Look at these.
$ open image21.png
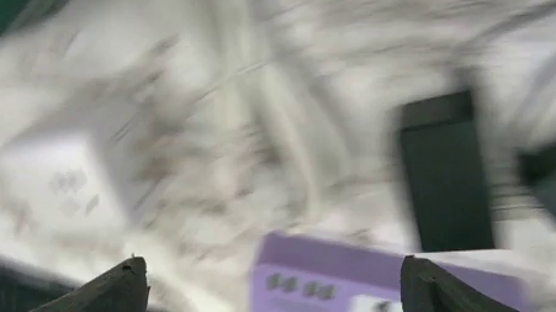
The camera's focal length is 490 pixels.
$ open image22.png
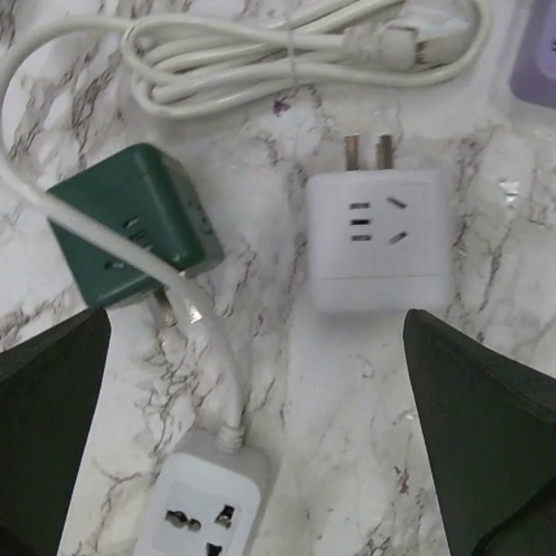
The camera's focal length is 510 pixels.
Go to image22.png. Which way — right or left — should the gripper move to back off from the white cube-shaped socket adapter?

Left

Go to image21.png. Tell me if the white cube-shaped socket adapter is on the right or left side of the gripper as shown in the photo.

Left

